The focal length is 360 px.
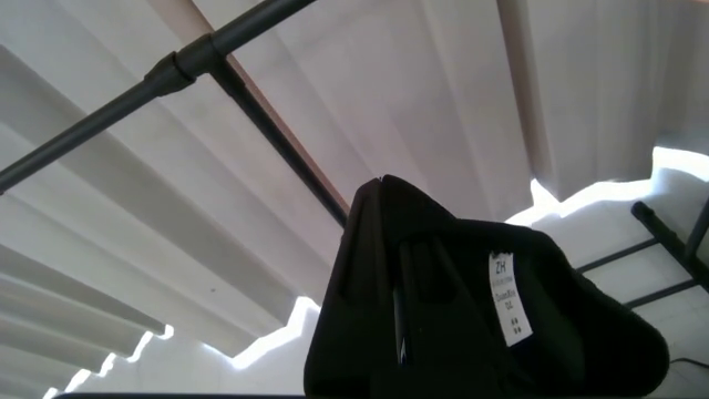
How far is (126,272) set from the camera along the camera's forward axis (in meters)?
1.101

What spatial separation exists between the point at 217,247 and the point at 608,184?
131.0 cm

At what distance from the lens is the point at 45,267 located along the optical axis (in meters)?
1.238

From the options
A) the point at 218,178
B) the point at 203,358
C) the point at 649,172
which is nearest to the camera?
the point at 218,178

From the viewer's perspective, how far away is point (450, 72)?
32.32 inches

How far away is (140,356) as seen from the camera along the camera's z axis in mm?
1751

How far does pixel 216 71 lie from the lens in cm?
37.5

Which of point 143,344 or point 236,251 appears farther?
point 143,344

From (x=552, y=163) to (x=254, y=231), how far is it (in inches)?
36.86

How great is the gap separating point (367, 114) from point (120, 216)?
71.2 centimetres

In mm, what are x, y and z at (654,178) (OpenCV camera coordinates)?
(1006, -77, 1167)

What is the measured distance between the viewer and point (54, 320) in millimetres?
1464

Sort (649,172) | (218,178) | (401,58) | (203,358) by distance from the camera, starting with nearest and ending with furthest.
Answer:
1. (401,58)
2. (218,178)
3. (649,172)
4. (203,358)

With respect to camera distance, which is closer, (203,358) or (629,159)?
(629,159)

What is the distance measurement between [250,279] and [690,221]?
140.9cm

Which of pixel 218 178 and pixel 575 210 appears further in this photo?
pixel 575 210

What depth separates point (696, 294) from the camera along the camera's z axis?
3.198 feet

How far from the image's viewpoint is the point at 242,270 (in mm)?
1241

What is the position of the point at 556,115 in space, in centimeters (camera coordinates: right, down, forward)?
(55.7, -23.2, 95.4)

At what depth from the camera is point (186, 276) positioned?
3.842 ft

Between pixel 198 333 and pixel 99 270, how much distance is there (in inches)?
18.75

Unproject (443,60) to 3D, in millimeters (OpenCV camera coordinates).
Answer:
(211, -316, 797)

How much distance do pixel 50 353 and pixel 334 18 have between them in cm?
188.5
